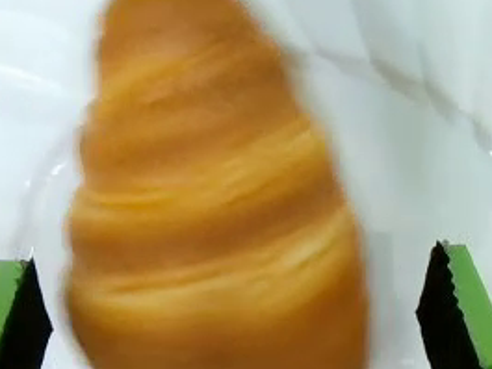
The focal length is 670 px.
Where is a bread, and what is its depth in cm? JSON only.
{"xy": [218, 297], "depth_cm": 11.9}
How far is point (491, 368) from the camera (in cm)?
9.7
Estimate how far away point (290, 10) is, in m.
0.14
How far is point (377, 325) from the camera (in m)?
0.16
